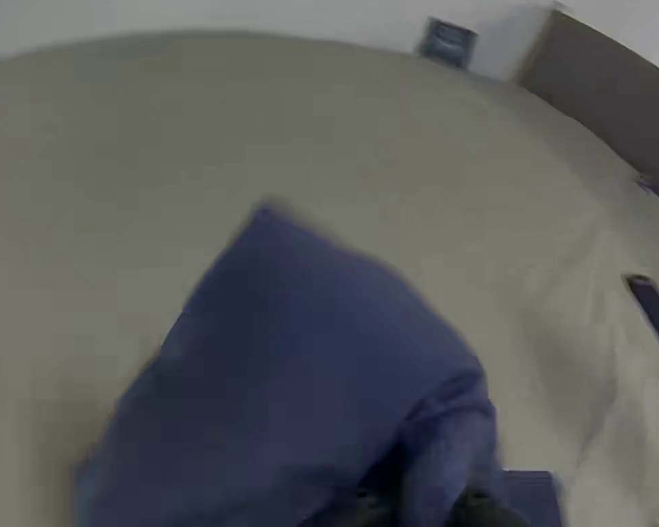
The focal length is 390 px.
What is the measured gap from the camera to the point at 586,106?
2.836ft

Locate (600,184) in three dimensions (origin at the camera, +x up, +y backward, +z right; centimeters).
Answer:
(17.5, -62.1, 51.9)

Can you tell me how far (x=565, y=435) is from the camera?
25.3 centimetres

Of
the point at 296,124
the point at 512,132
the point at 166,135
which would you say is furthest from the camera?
the point at 512,132

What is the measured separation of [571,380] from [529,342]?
0.056 m

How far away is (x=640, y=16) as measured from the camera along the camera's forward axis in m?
1.056

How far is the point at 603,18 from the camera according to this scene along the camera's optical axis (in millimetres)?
1064

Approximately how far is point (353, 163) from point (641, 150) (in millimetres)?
789

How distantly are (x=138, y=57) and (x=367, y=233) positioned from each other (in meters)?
0.621

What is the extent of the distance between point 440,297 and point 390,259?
57mm

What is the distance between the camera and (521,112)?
0.811 metres

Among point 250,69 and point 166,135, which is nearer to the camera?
point 166,135

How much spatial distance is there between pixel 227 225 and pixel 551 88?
110.1 centimetres

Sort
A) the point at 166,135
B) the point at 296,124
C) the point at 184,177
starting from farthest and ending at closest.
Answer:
the point at 296,124 > the point at 166,135 > the point at 184,177

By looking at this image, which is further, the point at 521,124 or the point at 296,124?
the point at 521,124

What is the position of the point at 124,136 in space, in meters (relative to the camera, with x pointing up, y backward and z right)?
(0.154, -0.418, -0.251)

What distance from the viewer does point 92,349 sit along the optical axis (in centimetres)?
23.3

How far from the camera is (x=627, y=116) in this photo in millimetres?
748

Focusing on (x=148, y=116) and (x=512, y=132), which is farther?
(x=512, y=132)

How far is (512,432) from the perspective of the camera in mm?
248

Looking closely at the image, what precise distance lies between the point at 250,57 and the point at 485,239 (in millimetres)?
584

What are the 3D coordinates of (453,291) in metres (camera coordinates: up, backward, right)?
(-0.024, -0.338, 0.112)

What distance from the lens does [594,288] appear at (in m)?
0.399
